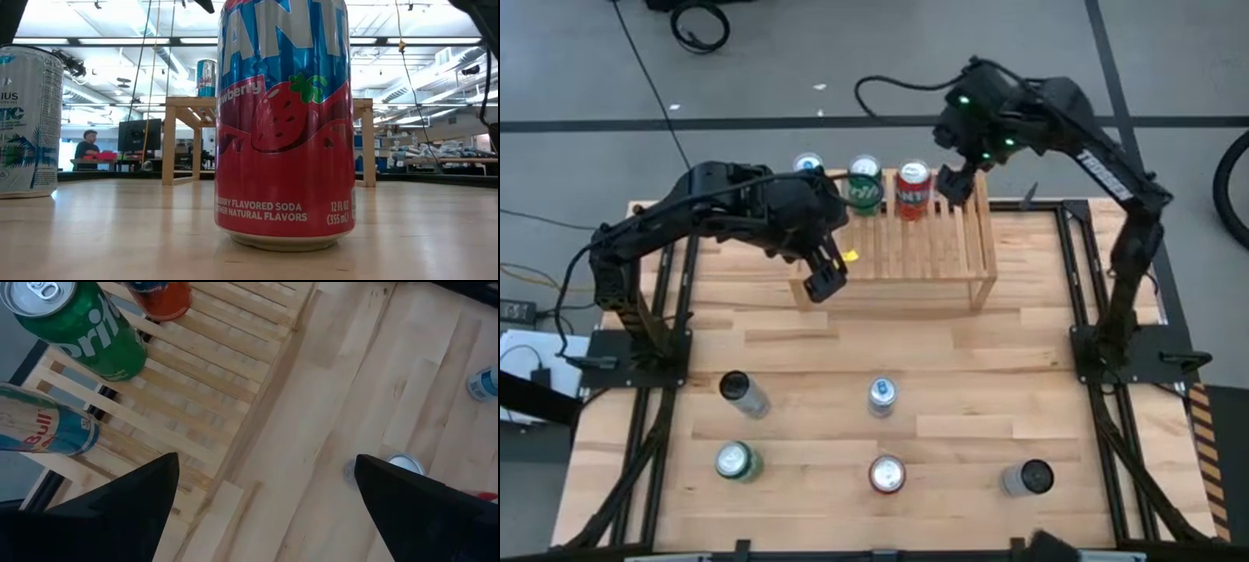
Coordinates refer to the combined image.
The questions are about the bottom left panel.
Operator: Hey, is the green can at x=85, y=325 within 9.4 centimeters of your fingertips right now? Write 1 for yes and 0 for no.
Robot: 0
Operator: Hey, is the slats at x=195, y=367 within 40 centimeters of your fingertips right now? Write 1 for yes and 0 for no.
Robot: 1
